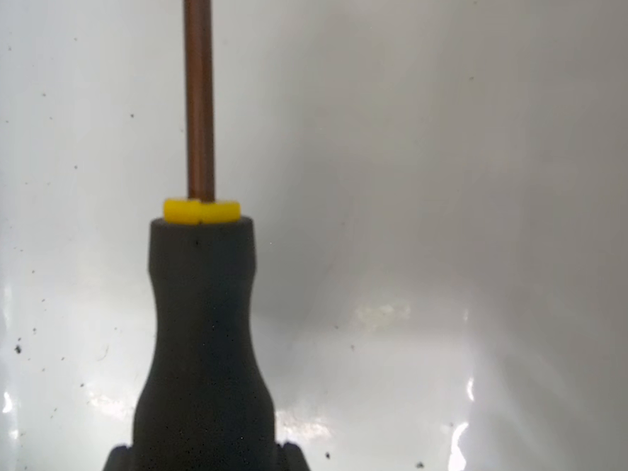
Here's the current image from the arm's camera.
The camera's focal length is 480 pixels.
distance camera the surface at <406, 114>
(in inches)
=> 4.8 in
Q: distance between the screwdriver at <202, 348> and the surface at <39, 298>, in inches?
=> 3.1 in
